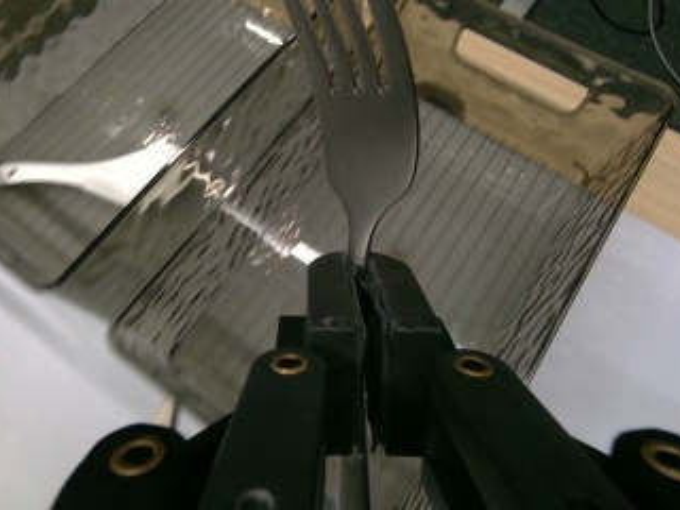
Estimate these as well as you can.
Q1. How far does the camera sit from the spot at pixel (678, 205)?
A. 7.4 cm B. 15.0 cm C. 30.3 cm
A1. C. 30.3 cm

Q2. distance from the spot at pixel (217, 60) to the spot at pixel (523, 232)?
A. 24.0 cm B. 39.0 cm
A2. A. 24.0 cm

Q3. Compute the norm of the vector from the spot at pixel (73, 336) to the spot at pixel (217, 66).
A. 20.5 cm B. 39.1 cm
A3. A. 20.5 cm

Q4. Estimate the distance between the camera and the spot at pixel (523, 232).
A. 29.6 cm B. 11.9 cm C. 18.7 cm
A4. A. 29.6 cm

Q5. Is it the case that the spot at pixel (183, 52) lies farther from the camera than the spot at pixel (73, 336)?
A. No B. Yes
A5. B. Yes

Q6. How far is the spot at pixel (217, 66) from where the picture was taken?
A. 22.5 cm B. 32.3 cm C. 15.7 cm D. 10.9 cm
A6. B. 32.3 cm

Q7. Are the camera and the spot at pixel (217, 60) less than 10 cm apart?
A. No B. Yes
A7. A. No

